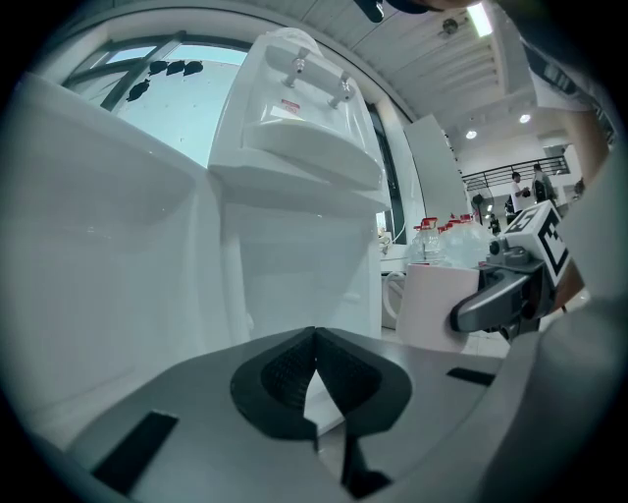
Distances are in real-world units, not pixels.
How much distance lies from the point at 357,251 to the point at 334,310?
0.555 ft

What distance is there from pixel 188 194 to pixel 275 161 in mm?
89

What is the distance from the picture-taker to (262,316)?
0.323 meters

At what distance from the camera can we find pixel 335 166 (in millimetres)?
175

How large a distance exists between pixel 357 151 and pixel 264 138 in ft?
0.387

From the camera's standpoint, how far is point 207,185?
11.6cm

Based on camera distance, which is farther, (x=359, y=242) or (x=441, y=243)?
(x=441, y=243)

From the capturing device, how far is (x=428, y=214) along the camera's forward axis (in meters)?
1.305

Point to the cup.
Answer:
(436, 305)

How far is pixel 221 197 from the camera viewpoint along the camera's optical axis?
0.454 feet

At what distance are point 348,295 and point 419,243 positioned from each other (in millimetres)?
815

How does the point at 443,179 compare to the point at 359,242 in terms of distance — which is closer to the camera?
the point at 359,242

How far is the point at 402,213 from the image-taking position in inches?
59.79

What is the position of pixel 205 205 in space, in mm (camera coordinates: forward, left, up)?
(116, 100, 43)

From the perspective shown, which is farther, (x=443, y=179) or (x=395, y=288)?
(x=443, y=179)

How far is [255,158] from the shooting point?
0.423ft

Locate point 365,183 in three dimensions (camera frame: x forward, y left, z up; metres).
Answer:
(0.216, -0.082, 0.109)

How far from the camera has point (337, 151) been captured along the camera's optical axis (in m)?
0.161
